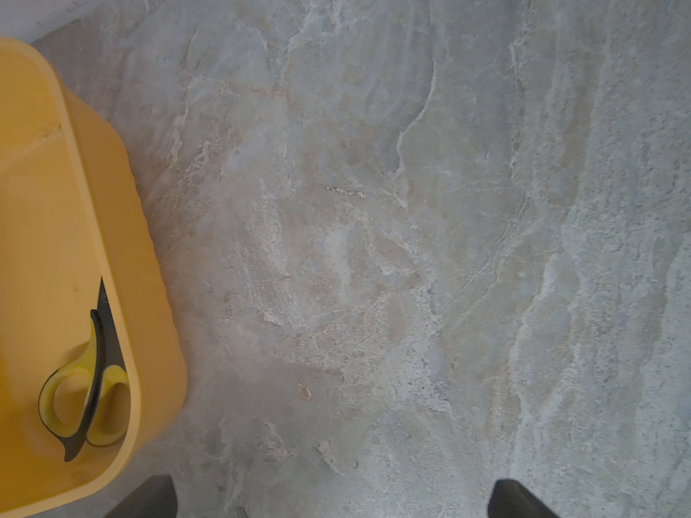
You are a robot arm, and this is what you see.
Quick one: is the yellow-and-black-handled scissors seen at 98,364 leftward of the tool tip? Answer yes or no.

yes

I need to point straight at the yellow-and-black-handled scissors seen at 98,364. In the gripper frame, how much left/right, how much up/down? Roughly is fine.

16 centimeters to the left; 5 centimeters down

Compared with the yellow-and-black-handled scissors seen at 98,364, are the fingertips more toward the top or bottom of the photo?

bottom

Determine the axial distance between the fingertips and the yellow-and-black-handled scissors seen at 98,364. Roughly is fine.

~13 centimeters

